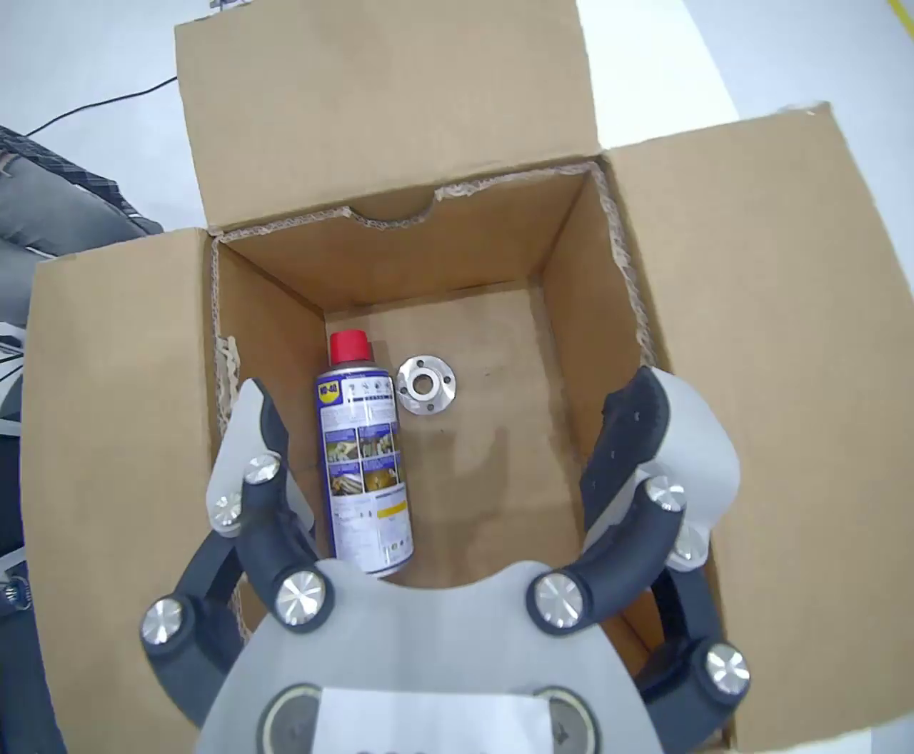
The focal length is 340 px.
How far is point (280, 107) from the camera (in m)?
0.183
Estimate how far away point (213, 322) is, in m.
0.192
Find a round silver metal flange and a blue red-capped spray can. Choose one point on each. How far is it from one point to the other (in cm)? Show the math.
Round silver metal flange: at (426, 385), depth ≈ 32.2 cm
Blue red-capped spray can: at (363, 458), depth ≈ 25.8 cm
Difference in the image plane ≈ 6.8 cm
Depth difference = 32.2 − 25.8 = 6.4 cm
Total distance = √(difference in the image plane² + depth difference²) = √(6.8² + 6.4²) = 9.3 cm
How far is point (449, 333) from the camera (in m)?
0.326
